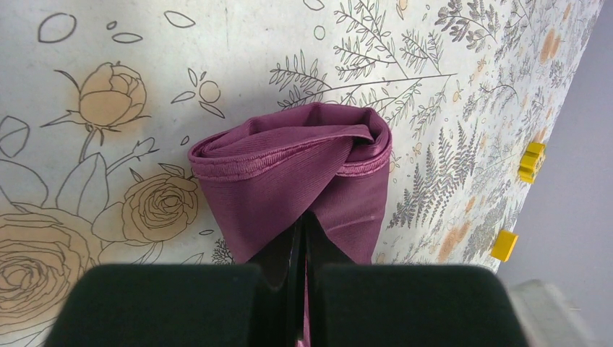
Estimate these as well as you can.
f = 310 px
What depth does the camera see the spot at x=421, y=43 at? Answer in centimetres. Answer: The camera is 18cm from the spot at x=421, y=43.
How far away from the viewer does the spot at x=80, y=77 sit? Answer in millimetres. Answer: That's 81mm.
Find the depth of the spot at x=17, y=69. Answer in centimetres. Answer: I'd estimate 7cm.
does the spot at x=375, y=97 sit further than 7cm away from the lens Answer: Yes.
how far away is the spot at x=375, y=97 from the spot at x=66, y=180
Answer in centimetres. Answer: Around 14cm, point to point.
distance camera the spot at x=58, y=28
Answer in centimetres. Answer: The spot at x=58, y=28 sits about 8cm away.
